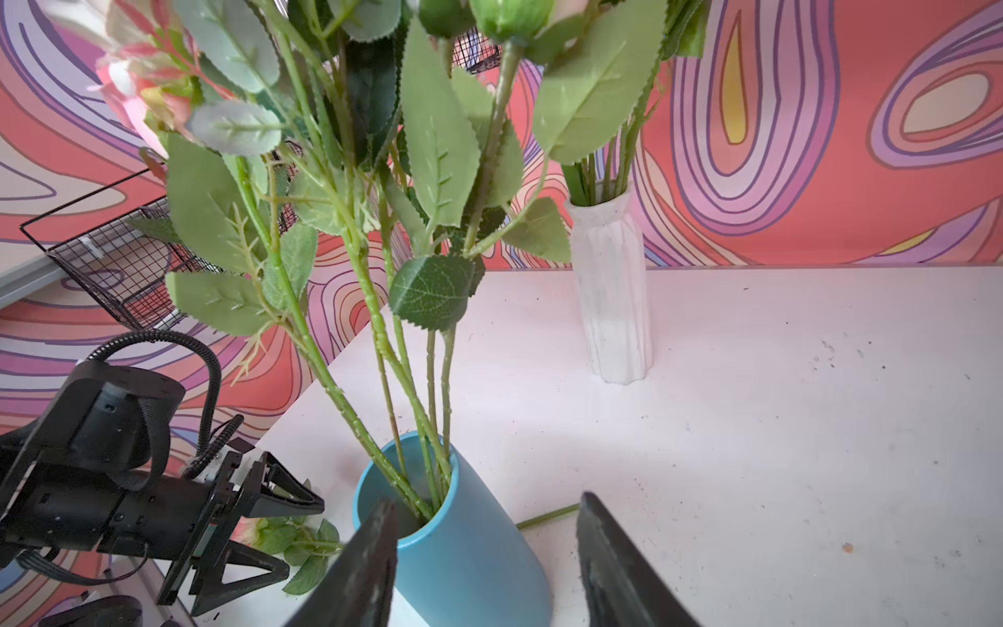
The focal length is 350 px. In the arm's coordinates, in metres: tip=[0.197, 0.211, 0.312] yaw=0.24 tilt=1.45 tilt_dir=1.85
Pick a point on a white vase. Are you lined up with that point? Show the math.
White vase: at (607, 240)
Going straight down, the gripper lands: below the image
Gap right in the image ≈ 0.105 m
Gap up in the image ≈ 0.301 m
Image right, in the arm's axes = (cos(yaw), sin(yaw)) = (cos(0.24), sin(0.24)) = (0.971, 0.238)
Image up, in the arm's axes = (-sin(yaw), cos(yaw)) = (-0.238, 0.971)
Move = gap right × image right + gap up × image up = 0.105 × (0.971, 0.238) + 0.301 × (-0.238, 0.971) = (0.030, 0.317) m
Goal = tip + move = (0.197, 0.211) + (0.030, 0.317) = (0.227, 0.528) m
Length of the move = √(0.030² + 0.317²) = 0.318 m
Lined up (within 0.02 m)? 0.318 ≥ 0.02, so no
